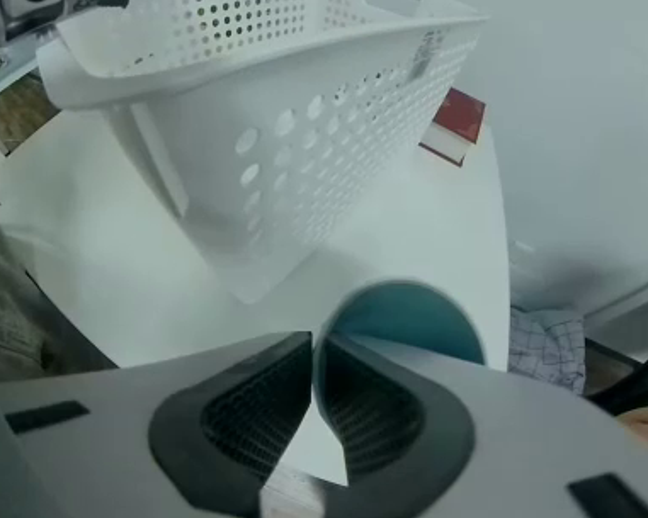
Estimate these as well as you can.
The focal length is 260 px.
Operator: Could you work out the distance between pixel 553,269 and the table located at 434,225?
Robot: They're about 31.2 in apart.
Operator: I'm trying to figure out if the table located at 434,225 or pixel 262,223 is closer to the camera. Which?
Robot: I'd say pixel 262,223.
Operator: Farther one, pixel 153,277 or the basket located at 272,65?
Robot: Pixel 153,277.
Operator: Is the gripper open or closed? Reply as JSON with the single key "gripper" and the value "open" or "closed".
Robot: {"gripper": "closed"}
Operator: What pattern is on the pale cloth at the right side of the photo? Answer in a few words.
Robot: A grid of dark lines
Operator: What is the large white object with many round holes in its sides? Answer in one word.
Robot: Basket
